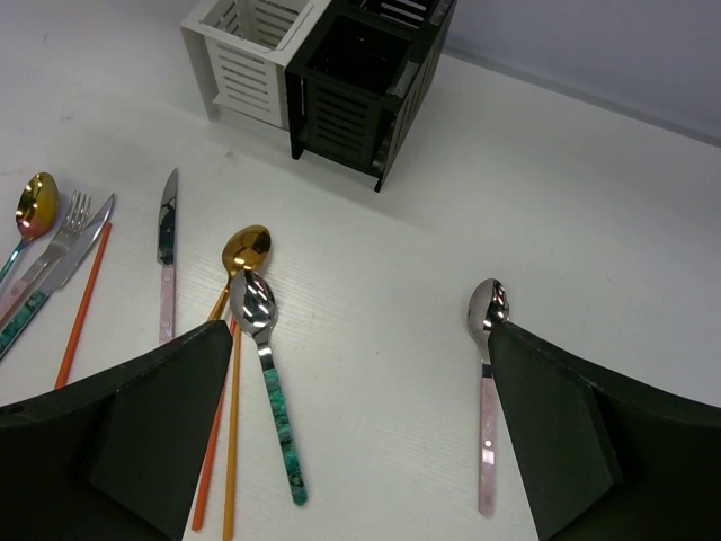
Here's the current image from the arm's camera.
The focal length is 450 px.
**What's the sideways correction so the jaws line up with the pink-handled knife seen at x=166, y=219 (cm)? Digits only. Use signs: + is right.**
-20

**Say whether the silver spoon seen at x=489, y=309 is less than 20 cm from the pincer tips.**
no

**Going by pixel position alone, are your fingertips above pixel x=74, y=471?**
yes

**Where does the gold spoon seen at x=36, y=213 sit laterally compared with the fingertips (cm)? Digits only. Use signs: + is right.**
-31

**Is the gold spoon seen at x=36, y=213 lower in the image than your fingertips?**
no

